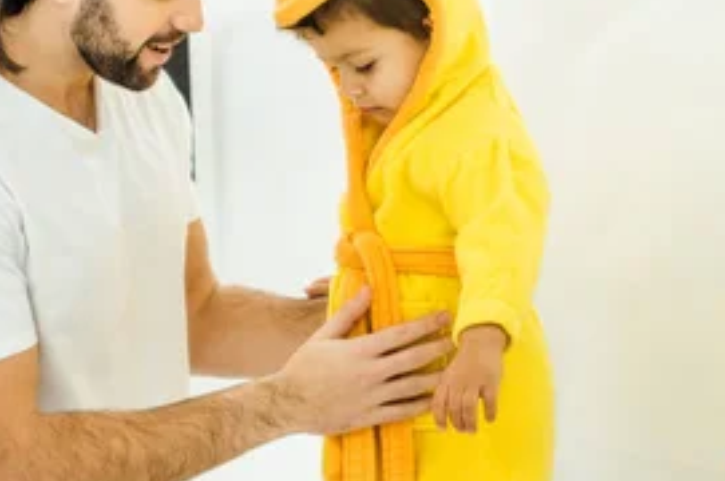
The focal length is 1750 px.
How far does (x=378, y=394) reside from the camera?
1.27 meters

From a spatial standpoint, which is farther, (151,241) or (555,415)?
(555,415)

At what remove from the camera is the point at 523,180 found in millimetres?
1356

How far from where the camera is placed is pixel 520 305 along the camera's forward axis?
52.6 inches

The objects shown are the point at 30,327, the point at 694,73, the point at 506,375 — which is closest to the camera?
the point at 30,327

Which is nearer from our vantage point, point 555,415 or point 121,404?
point 121,404

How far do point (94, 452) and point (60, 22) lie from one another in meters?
0.28

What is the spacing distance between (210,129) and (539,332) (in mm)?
350

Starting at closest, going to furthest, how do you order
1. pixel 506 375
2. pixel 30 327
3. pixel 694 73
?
pixel 30 327 → pixel 506 375 → pixel 694 73

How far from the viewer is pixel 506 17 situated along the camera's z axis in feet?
4.46

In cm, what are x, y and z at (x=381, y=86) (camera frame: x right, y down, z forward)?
(1, -11, 124)

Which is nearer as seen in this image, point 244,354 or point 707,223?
point 244,354

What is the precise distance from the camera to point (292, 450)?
1.23 m

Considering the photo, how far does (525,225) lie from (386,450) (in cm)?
21

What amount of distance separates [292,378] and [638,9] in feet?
1.69

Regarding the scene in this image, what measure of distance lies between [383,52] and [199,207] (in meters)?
0.18

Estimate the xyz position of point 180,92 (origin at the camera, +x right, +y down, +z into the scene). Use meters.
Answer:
(-0.12, -0.10, 1.16)

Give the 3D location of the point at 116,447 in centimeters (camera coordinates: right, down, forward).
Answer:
(-16, 14, 114)

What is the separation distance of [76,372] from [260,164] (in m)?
0.20

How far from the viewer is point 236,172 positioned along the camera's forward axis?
46.8 inches

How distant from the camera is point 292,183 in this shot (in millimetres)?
1222

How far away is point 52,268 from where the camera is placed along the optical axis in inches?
43.5

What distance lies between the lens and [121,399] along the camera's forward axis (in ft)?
3.77
